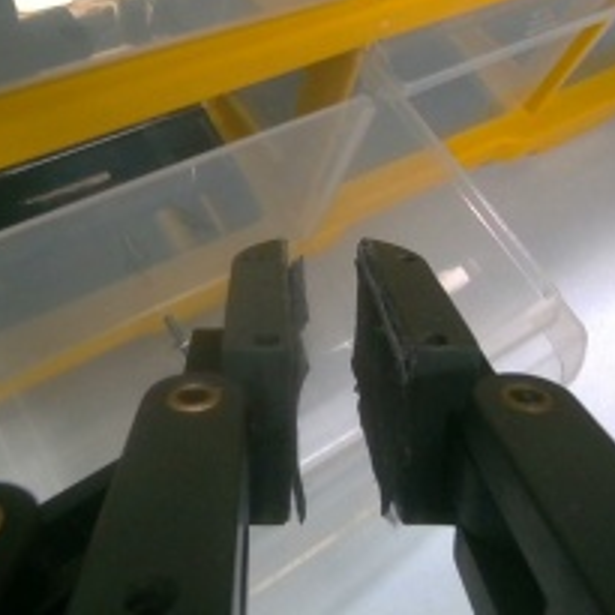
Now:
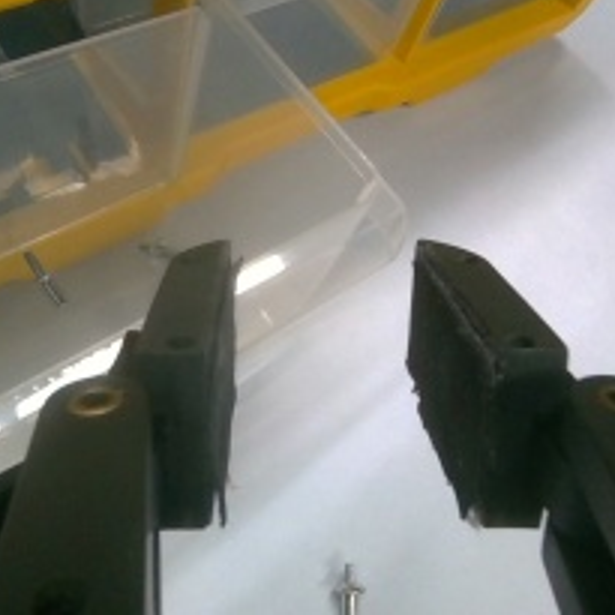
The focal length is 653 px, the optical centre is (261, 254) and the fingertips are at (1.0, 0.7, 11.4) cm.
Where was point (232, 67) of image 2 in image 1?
[380, 135]
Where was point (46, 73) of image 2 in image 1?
[209, 164]
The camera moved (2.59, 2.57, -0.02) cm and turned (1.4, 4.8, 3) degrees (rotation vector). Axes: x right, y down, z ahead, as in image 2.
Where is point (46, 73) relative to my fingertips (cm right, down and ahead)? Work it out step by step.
Same point in image 1: (209, 164)
Lens distortion: small
Corrected for the turn = (209, 164) rotated by (-1.4, -4.8, -3) degrees = (149, 184)
Shift in y = 184 - 73 = 111 px
Pixels from centre = 184 - 254 = -70 px
Depth = (focal length × move down - pixels from centre × move ahead) / shift = (653 × 2.57 - (-70) × (-0.02)) / 111 = (1678.21 - 1.4) / 111 = 1676.81 / 111 = 15.1 cm
Right of the camera = (x - centre x) × depth / focal length = (46 - 261) × 15.1 / 653 = -5.0 cm
Down from the camera = (y - centre y) × depth / focal length = (73 - 254) × 15.1 / 653 = -4.2 cm
Offset = (right, down, depth) - fingertips = (-5.0, -4.2, 15.1) - (1.0, 0.7, 11.4) = (-6.0, -4.9, 3.7) cm
If I closed now, would that point be between the fingertips? no
